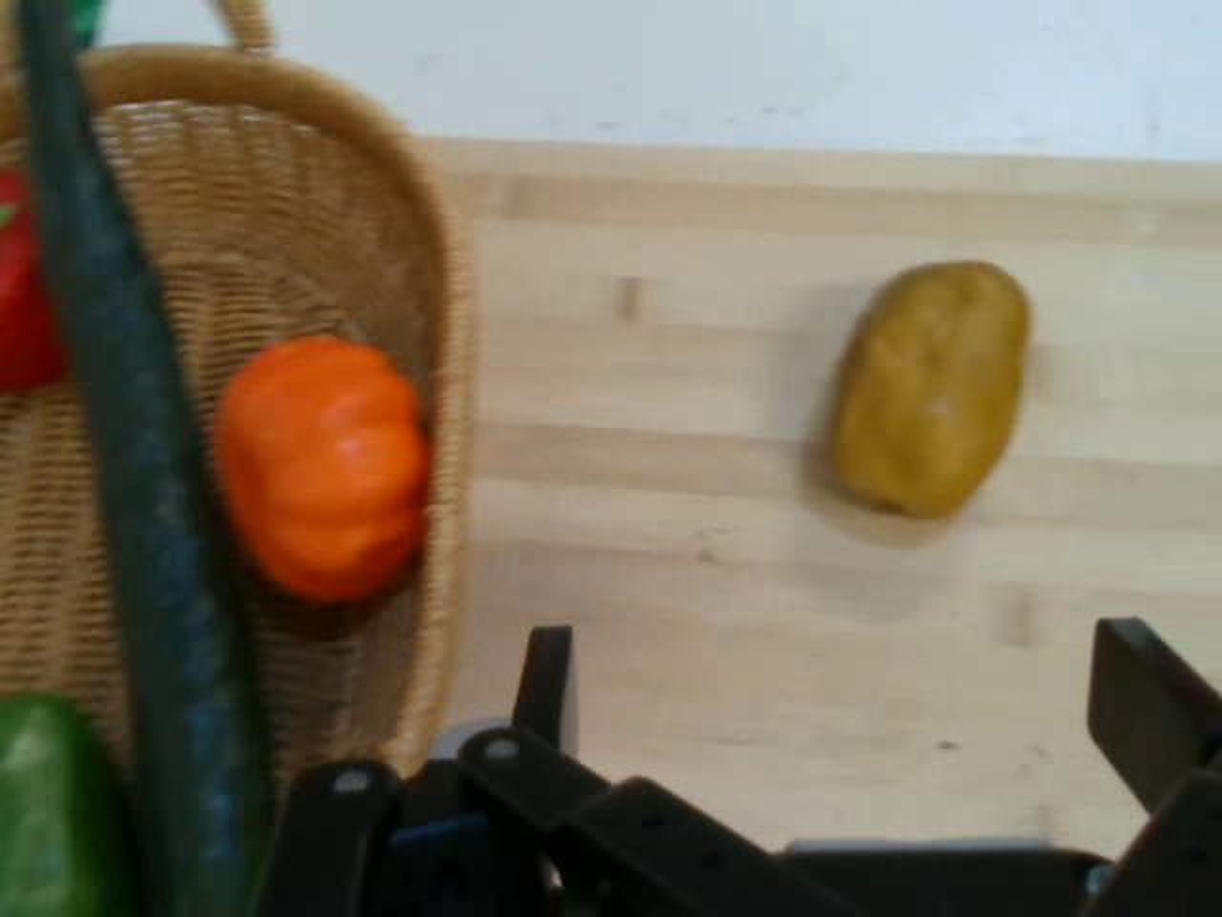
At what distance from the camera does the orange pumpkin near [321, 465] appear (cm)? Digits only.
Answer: 34.0
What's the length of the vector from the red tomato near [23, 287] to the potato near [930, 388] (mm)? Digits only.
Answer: 305
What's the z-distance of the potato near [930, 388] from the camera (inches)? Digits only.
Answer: 14.4
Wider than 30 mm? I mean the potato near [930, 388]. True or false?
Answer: true
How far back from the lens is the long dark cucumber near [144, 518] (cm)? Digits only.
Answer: 36.0
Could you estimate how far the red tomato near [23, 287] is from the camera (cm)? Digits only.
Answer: 39.8
